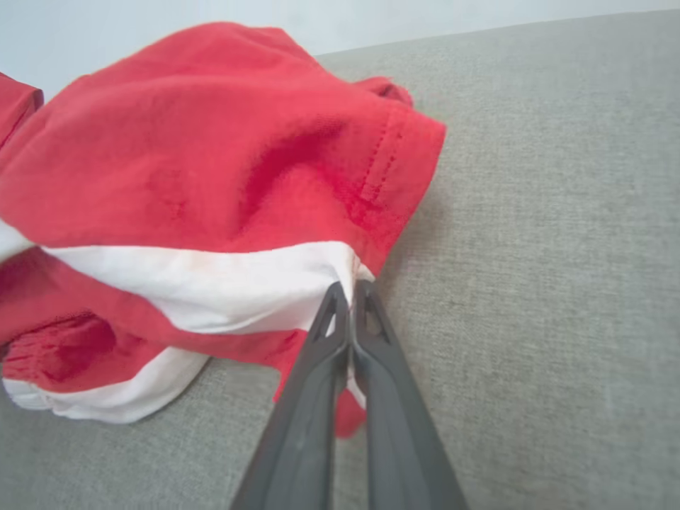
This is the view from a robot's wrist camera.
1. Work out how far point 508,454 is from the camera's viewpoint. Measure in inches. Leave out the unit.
3.4
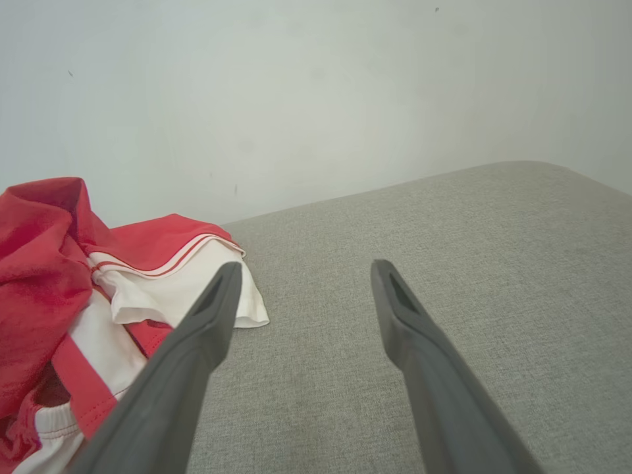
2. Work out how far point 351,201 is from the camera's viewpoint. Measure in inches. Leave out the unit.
16.8
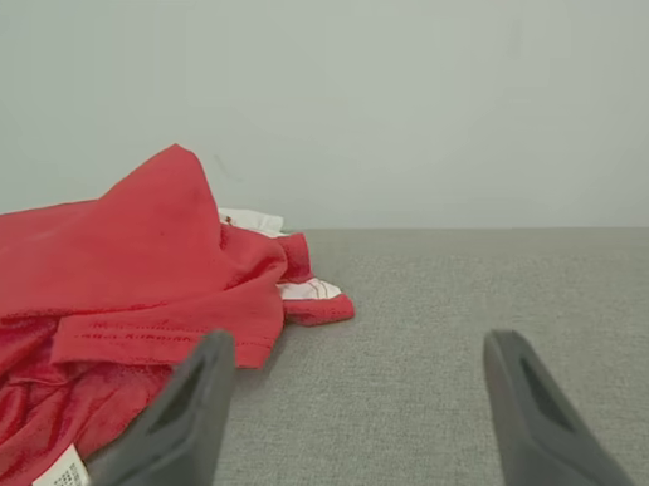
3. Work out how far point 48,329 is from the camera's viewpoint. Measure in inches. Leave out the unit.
11.5
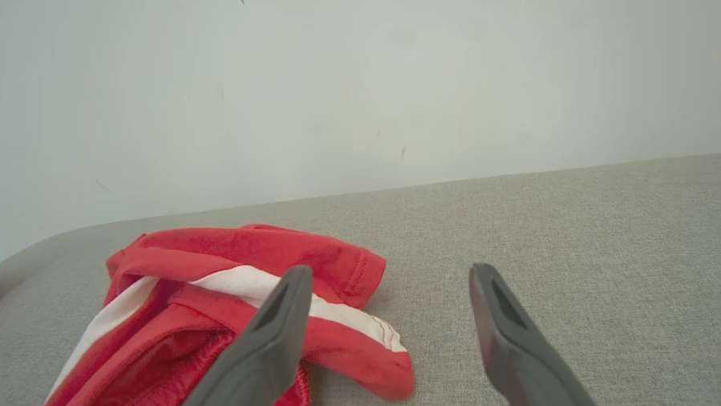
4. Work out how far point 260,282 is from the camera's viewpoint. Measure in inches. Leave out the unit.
7.7
